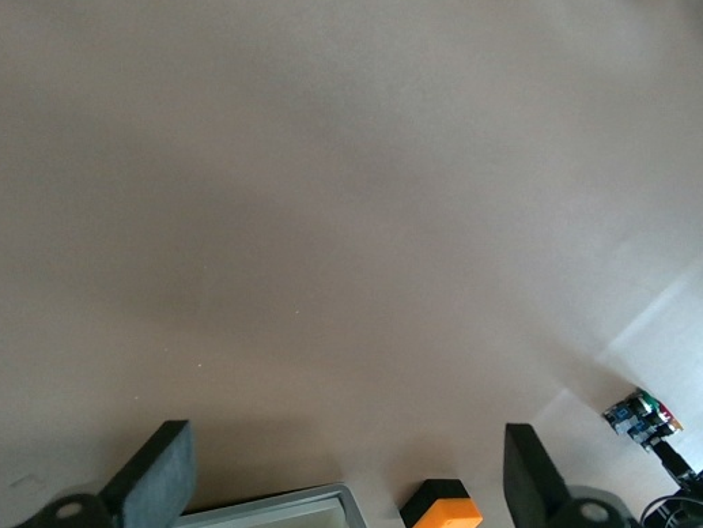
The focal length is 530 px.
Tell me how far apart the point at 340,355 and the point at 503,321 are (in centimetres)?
19.6

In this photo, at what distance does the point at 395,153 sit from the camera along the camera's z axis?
410mm

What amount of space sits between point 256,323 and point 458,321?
0.722 feet

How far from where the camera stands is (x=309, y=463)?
0.612 meters

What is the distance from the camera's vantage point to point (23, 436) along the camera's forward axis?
0.445 m

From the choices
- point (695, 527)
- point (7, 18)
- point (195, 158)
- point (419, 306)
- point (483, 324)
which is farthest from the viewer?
point (483, 324)

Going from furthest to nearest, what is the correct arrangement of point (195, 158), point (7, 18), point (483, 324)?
point (483, 324)
point (195, 158)
point (7, 18)

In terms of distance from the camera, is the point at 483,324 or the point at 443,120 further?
the point at 483,324

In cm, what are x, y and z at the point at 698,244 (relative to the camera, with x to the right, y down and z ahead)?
(44.1, -2.5, 64.2)

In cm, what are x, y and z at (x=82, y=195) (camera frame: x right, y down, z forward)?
(-17.3, -4.5, 34.8)

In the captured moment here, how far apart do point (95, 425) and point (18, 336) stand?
11.6 cm

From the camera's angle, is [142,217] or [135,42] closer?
[135,42]

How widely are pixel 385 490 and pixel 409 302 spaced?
332 mm

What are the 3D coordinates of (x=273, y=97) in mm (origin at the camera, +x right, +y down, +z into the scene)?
(-51, -111, 353)

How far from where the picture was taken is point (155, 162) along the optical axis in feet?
1.154

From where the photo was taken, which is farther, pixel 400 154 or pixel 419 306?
pixel 419 306

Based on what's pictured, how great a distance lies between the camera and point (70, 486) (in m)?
0.498

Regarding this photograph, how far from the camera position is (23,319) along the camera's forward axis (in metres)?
0.385

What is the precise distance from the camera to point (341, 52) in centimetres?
35.0

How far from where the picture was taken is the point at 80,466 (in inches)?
19.20

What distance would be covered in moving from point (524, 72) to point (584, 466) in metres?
0.778

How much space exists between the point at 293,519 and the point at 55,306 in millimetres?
385

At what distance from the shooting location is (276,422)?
54.8 cm
